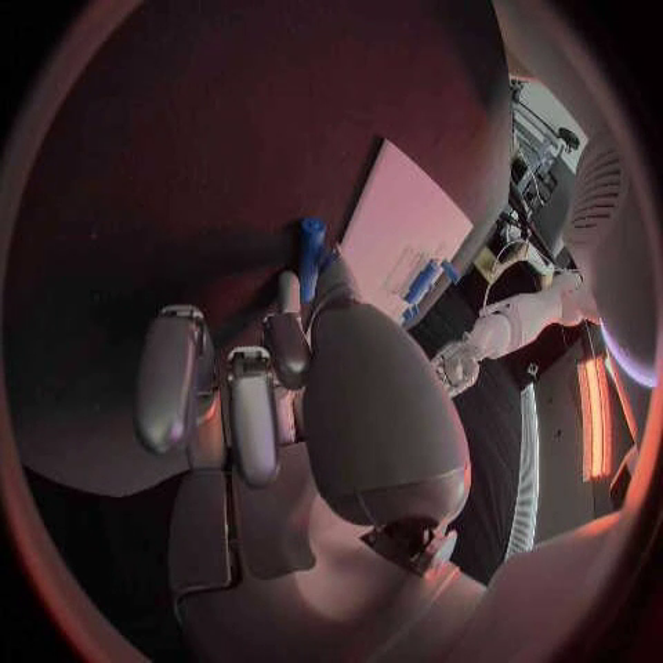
**In this image, is the spot at pixel <475, 196> over 40cm away from the camera? True or false?**
False

**the depth at the spot at pixel <272, 184>? Roughly is fine.**
8cm

**Compute the depth of the spot at pixel <406, 189> in camera coordinates. Roughly is fine.**
13cm

**between the spot at pixel <275, 271> and the spot at pixel <191, 225> which is further from camera**
The spot at pixel <275, 271>

